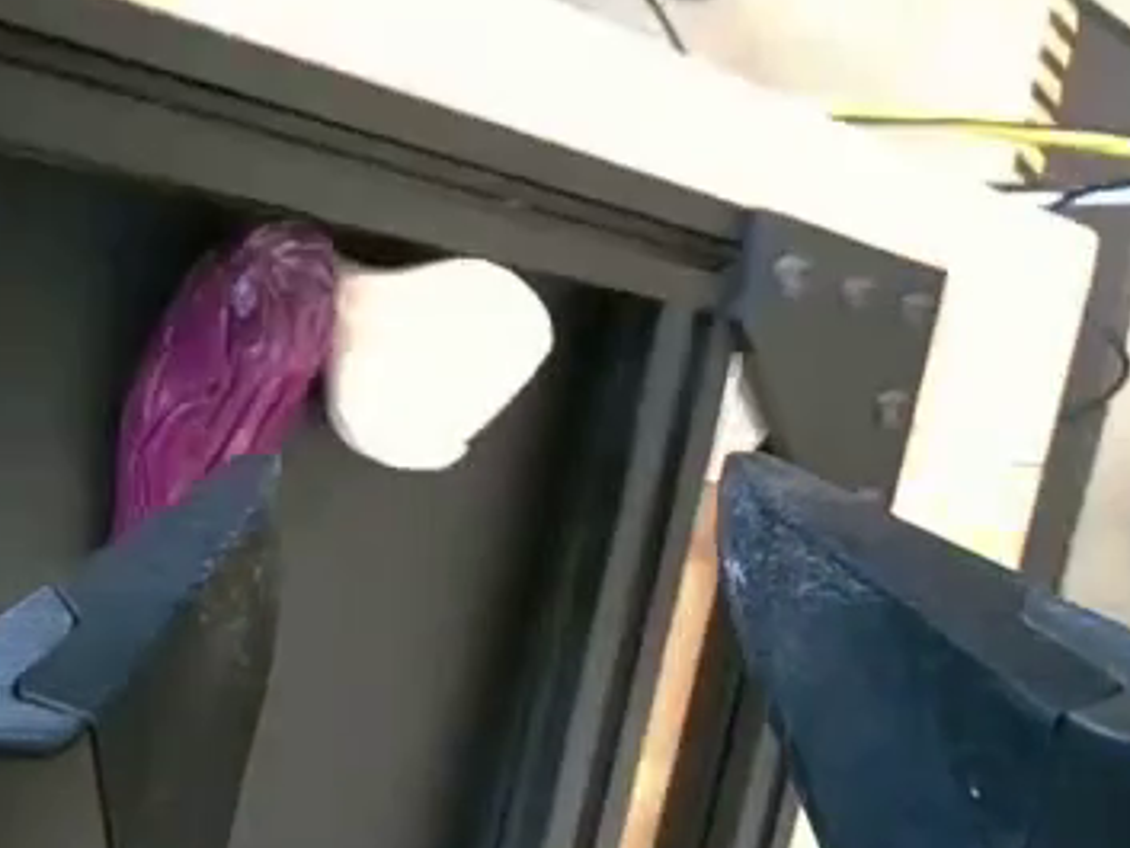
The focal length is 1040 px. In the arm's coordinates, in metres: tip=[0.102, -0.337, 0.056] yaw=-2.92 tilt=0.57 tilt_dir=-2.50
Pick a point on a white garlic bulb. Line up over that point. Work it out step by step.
White garlic bulb: pixel (436, 356)
Going straight down, the gripper lands at: (314, 423)
Gap right in the image ≈ 0.017 m
Gap up in the image ≈ 0.009 m
Image right, in the arm's axes = (cos(yaw), sin(yaw)) = (cos(-2.92), sin(-2.92)) = (-0.976, -0.220)
Image up, in the arm's axes = (-sin(yaw), cos(yaw)) = (0.220, -0.976)
Move = gap right × image right + gap up × image up = 0.017 × (-0.976, -0.220) + 0.009 × (0.220, -0.976) = (-0.015, -0.013) m
New position = tip + move = (0.102, -0.337) + (-0.015, -0.013) = (0.087, -0.350) m
Distance to move = √((-0.015)² + (-0.013)²) = 0.01985 m
Lined up already (within 0.02 m)? 0.01985 < 0.02, so yes
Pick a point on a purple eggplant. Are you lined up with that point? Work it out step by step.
Purple eggplant: pixel (212, 372)
Going straight down, the gripper lands at: (314, 423)
Gap right in the image ≈ -0.014 m
Gap up in the image ≈ 0.008 m
Image right, in the arm's axes = (cos(yaw), sin(yaw)) = (cos(-2.92), sin(-2.92)) = (-0.976, -0.220)
Image up, in the arm's axes = (-sin(yaw), cos(yaw)) = (0.220, -0.976)
Move = gap right × image right + gap up × image up = -0.014 × (-0.976, -0.220) + 0.008 × (0.220, -0.976) = (0.015, -0.005) m
New position = tip + move = (0.102, -0.337) + (0.015, -0.005) = (0.117, -0.342) m
Distance to move = √(0.015² + (-0.005)²) = 0.016 m
Lined up (within 0.02 m)? 0.016 < 0.02, so yes
